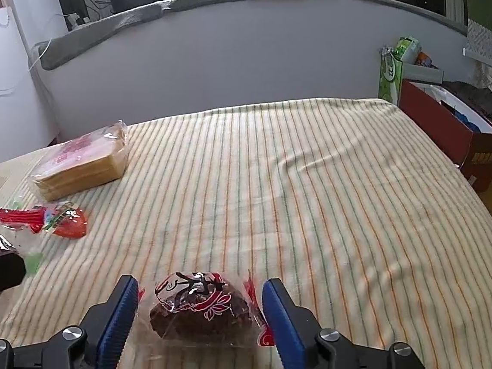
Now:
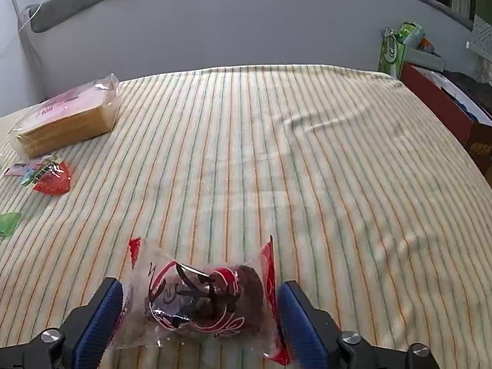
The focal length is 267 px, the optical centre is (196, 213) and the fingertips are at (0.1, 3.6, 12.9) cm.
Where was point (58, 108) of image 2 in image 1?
[72, 155]
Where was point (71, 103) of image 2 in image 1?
[84, 151]
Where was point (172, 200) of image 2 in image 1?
[176, 244]
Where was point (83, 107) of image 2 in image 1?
[95, 156]
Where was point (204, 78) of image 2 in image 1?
[206, 120]
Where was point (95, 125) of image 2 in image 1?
[107, 172]
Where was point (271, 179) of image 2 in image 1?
[264, 222]
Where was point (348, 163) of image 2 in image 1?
[338, 200]
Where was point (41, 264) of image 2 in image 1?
[63, 301]
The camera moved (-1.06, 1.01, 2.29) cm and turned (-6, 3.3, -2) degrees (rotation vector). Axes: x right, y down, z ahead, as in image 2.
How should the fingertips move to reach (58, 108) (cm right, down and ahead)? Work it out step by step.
Match in image 1: (72, 155)
Lens distortion: too large to triangulate
Depth by eye ≈ 22.6 cm
Right of the camera ≈ -13.9 cm
Down from the camera ≈ -10.5 cm
Offset = (right, down, depth) − fingertips = (-13.9, -10.5, 22.6) − (0.1, 3.6, 12.9) = (-14.0, -14.1, 9.7) cm
Between the fingers? no
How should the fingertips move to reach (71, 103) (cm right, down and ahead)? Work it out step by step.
Match in image 1: (84, 151)
Lens distortion: too large to triangulate
Depth by eye ≈ 22.6 cm
Right of the camera ≈ -12.3 cm
Down from the camera ≈ -10.9 cm
Offset = (right, down, depth) − fingertips = (-12.3, -10.9, 22.6) − (0.1, 3.6, 12.9) = (-12.4, -14.5, 9.7) cm
Between the fingers? no
